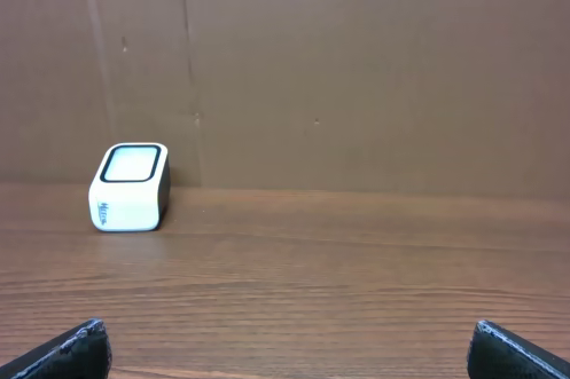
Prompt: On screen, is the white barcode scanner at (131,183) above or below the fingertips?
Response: In the image, the white barcode scanner at (131,183) is above the fingertips.

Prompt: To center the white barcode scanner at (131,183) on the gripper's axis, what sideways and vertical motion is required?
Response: The sideways and vertical offset from the gripper's axis to the white barcode scanner at (131,183) is 208 mm left and 107 mm down.

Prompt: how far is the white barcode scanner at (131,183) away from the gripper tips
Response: The fingertips are 450 mm from the white barcode scanner at (131,183).

